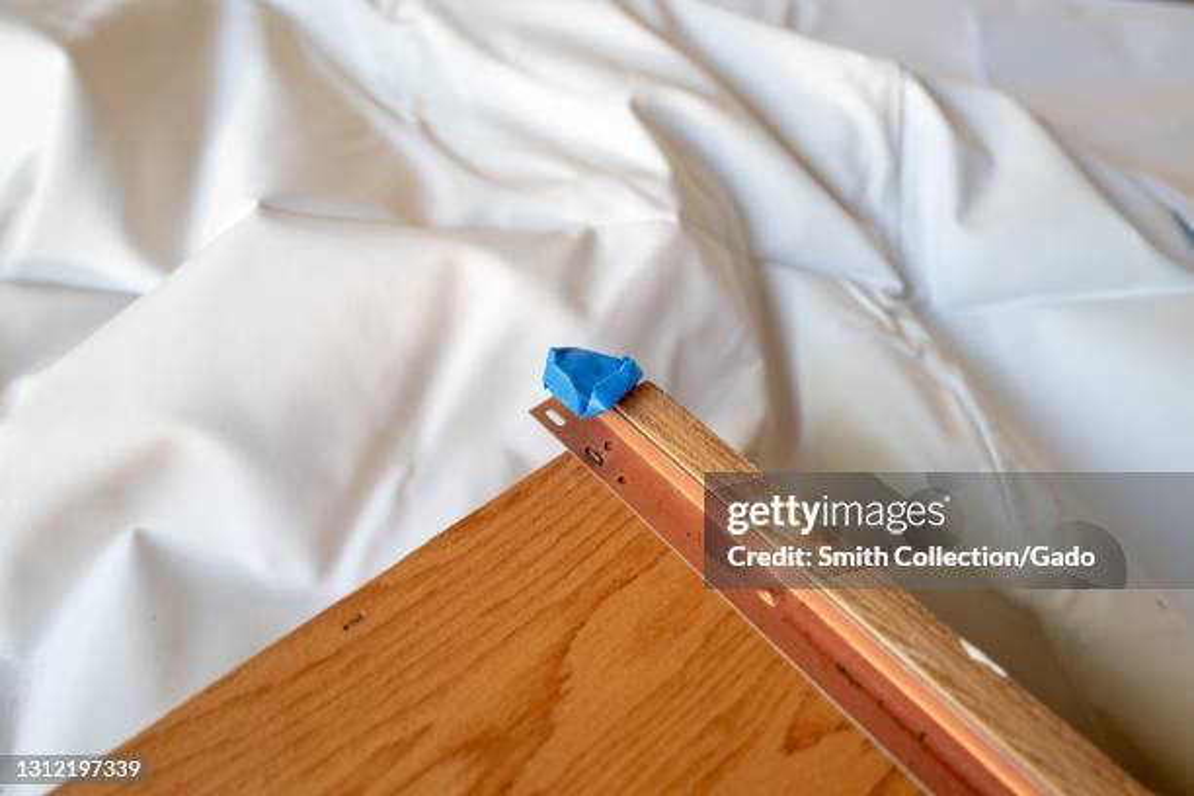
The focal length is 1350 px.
Which is further into the scene, the blue painter's tape at (588, 379) or point (1023, 172)?
a) point (1023, 172)
b) the blue painter's tape at (588, 379)
a) point (1023, 172)
How far is point (1077, 348) from me, looking through this camera?
a) 29.0 cm
b) 54.1 cm
b) 54.1 cm
Tell me the distance between the camera and point (775, 594).
a) 37.2 cm
b) 23.8 cm
a) 37.2 cm
Need depth of point (414, 367) from the camera.
a) 99.8 cm
b) 47.6 cm
b) 47.6 cm
Please compute the straight-line distance between point (1077, 348) and the blue painter's tape at (588, 379).
a) 13.5 cm
b) 23.8 cm
c) 7.6 cm
b) 23.8 cm
